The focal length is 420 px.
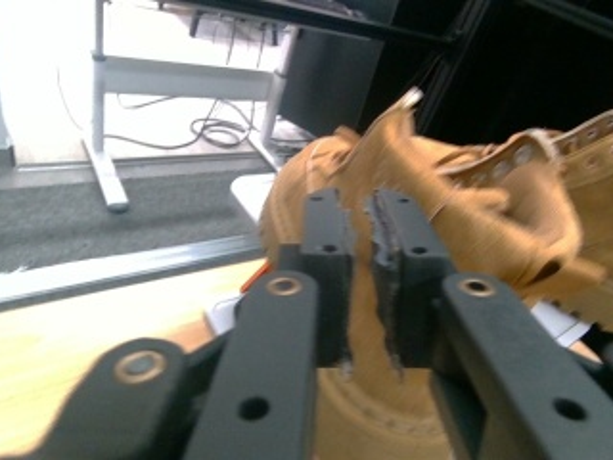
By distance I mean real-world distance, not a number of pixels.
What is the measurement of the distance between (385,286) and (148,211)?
1.52 metres

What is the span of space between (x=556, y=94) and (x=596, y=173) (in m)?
1.20

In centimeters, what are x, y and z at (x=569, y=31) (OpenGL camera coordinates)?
(79.1, 59.6, -119.4)

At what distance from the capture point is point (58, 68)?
6.467ft

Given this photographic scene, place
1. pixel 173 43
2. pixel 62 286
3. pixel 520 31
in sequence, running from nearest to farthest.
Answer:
pixel 62 286 → pixel 520 31 → pixel 173 43

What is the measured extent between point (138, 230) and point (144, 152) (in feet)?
1.63

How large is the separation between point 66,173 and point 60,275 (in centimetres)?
49.3

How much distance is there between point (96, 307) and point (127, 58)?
1351 millimetres

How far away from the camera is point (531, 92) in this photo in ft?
4.34

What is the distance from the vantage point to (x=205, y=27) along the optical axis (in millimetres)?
3036

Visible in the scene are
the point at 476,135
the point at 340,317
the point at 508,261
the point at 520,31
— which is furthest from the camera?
the point at 476,135

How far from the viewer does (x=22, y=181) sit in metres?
1.42

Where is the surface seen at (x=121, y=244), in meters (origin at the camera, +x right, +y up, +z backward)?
(-0.585, -0.046, -1.343)

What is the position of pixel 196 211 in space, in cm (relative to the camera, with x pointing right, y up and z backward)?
(-41.0, 6.8, -157.6)

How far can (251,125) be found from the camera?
2.22 m

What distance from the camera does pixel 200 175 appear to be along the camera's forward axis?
1764 mm

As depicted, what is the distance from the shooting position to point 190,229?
149.3 cm

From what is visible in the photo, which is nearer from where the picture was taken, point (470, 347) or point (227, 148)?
point (470, 347)

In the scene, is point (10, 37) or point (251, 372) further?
point (10, 37)

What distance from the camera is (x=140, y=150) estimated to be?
1.77 meters

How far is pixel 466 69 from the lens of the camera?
1409mm

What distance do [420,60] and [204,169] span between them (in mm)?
998

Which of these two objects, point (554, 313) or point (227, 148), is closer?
point (554, 313)
